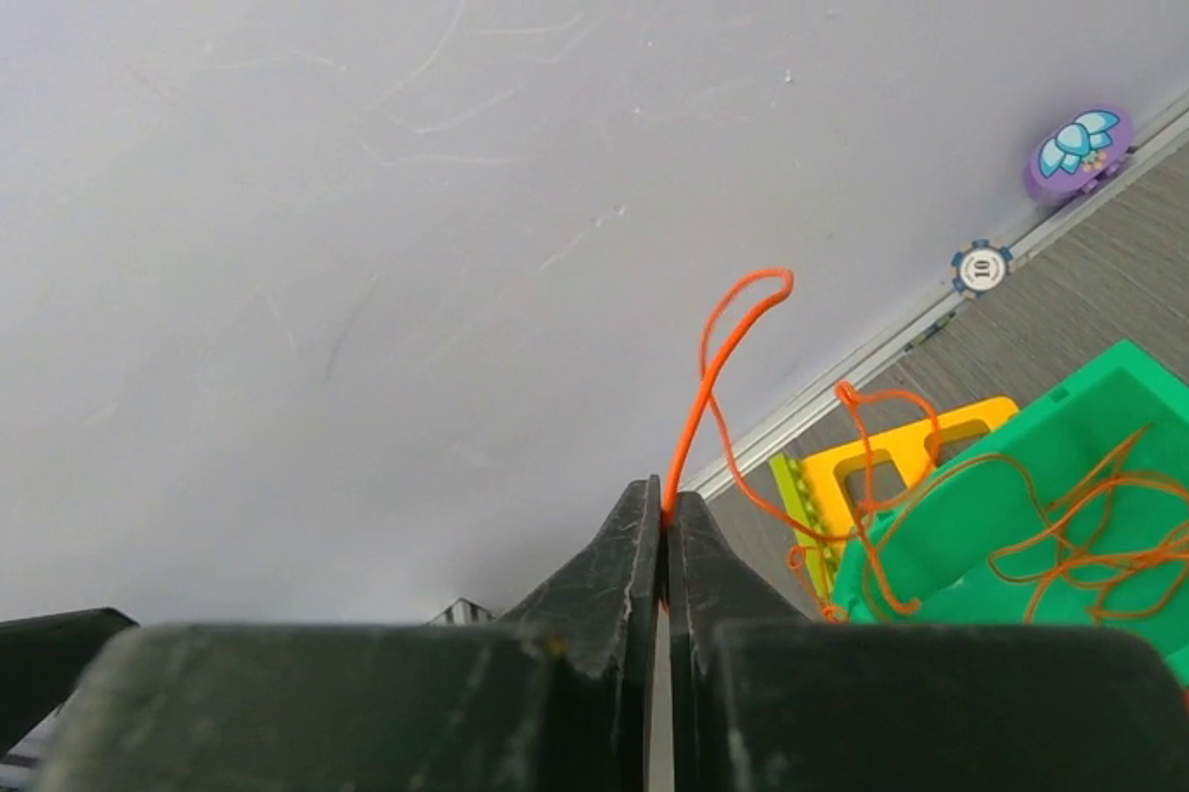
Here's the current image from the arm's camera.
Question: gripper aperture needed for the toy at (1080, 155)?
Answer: 42 mm

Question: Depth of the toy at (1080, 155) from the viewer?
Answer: 459 mm

